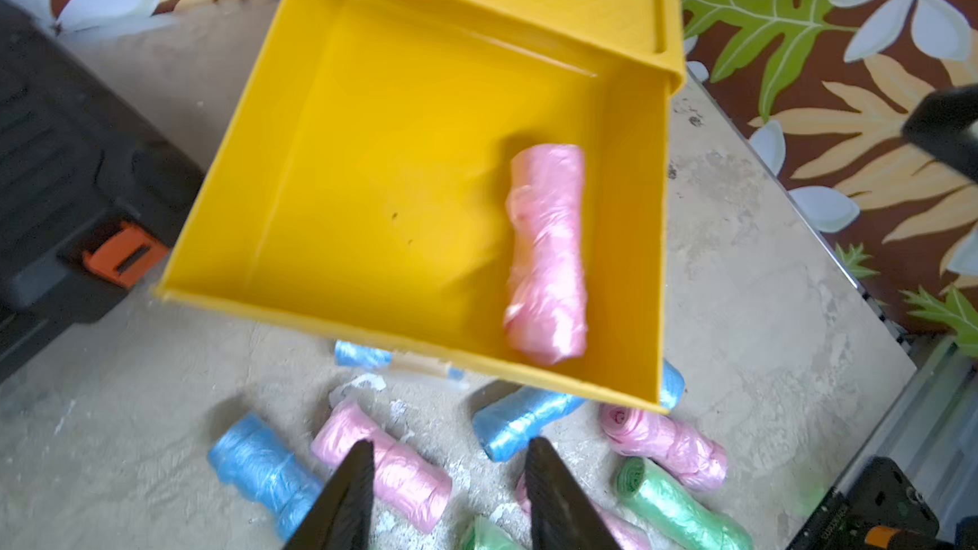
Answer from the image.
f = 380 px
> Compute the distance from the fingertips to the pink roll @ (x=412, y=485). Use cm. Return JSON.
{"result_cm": 20.7}
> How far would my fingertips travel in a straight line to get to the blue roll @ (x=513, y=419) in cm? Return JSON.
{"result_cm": 21.6}
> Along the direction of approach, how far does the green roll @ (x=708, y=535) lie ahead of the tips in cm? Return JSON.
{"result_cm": 10.8}
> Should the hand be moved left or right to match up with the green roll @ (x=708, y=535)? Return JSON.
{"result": "right"}
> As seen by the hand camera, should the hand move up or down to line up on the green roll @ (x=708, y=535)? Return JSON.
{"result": "down"}
